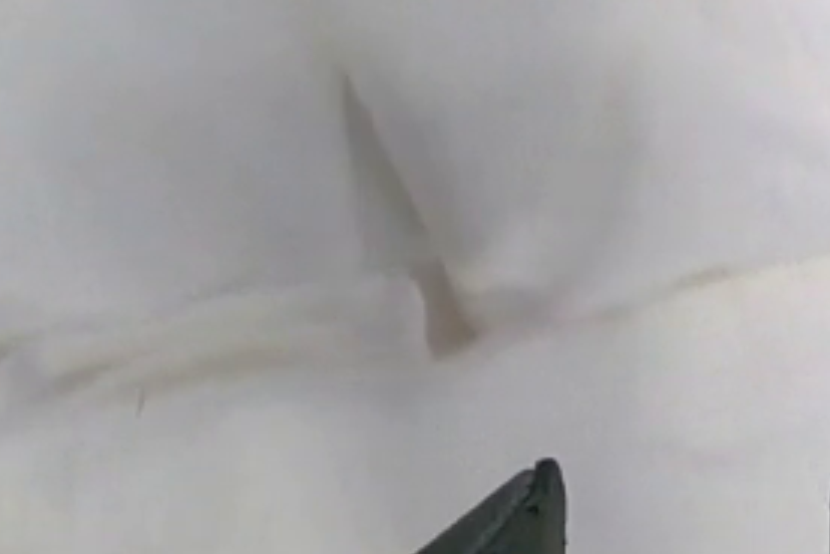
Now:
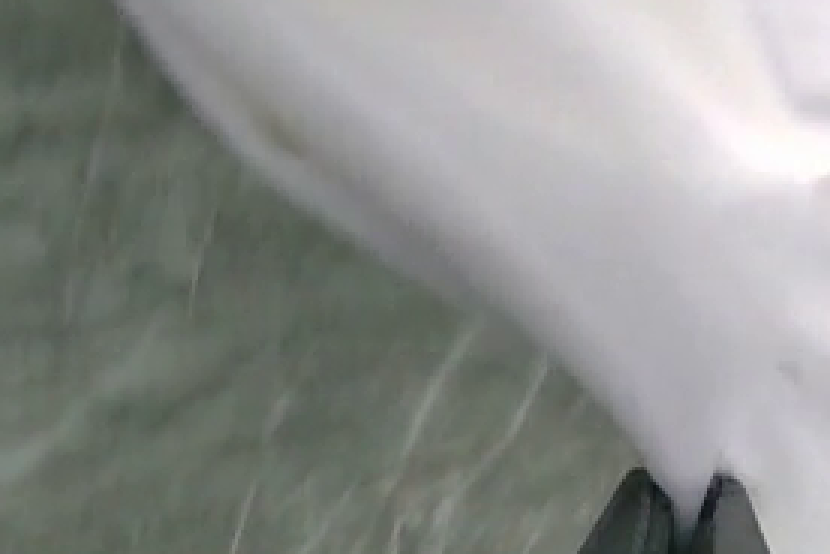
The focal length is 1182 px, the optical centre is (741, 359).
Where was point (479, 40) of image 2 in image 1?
out of view
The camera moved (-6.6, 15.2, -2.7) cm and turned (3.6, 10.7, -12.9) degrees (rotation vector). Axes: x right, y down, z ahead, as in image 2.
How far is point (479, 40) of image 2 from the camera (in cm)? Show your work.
Same point in image 1: out of view, so can't triangulate
Depth by eye: about 22.8 cm
